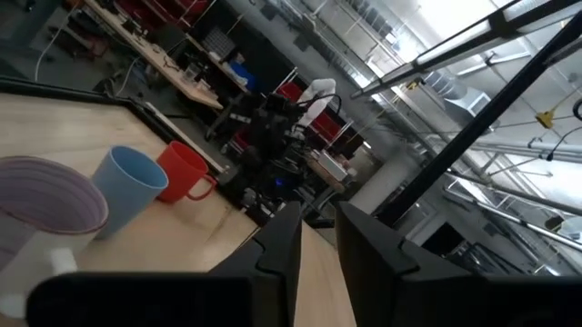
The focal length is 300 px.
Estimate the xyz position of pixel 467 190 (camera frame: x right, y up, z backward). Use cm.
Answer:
(286.6, -38.5, -479.1)

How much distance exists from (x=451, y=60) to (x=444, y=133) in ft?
7.65

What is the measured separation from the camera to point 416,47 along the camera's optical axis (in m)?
3.65

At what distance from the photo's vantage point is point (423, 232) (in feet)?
15.83

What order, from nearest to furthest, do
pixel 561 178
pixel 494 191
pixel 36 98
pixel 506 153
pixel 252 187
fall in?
pixel 36 98 → pixel 252 187 → pixel 561 178 → pixel 506 153 → pixel 494 191

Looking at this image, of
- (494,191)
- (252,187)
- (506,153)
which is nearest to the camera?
(252,187)

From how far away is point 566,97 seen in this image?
2764 mm

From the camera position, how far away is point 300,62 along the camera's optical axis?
15.213 ft

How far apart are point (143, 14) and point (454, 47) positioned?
3.83 meters

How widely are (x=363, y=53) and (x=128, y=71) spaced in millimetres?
3228

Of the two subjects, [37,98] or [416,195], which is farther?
[416,195]

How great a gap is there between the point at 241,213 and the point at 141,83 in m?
3.93

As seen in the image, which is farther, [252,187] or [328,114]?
[328,114]

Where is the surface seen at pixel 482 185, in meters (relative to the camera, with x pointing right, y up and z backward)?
(3.068, -0.307, -4.728)

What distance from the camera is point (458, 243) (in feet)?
15.77

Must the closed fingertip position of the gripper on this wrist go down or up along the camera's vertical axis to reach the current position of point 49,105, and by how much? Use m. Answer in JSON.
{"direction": "up", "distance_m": 0.127}

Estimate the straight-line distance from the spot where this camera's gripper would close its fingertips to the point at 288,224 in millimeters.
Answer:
28

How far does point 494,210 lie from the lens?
15.407 feet

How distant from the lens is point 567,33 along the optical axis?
2.515 ft

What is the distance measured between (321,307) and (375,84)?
424.9 centimetres

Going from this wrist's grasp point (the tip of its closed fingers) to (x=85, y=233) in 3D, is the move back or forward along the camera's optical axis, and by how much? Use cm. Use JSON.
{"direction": "forward", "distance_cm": 12.1}

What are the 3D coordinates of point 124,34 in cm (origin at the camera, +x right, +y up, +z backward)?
(-122.2, 96.2, -210.8)

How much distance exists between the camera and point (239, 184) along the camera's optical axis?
80.3cm

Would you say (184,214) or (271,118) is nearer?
(184,214)

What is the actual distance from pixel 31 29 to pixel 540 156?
577.4 cm

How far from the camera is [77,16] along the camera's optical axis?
3.42 metres

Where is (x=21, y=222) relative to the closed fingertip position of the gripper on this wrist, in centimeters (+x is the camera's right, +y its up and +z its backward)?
(-19.8, -1.9, -9.2)
